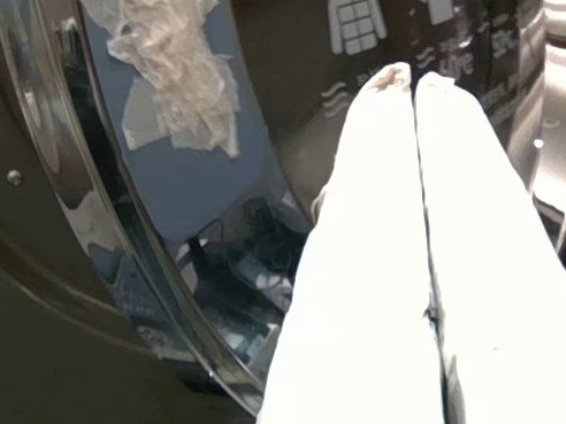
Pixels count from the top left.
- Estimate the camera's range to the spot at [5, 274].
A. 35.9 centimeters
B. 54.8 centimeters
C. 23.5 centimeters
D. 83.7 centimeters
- B
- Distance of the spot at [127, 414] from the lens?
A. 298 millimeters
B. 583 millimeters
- B
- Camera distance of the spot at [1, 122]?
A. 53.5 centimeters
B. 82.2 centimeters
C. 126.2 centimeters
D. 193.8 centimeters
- A
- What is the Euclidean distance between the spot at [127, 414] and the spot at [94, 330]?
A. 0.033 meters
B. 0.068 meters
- B
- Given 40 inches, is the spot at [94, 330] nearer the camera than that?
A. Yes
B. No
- A
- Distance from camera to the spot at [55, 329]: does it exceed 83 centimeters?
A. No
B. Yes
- A
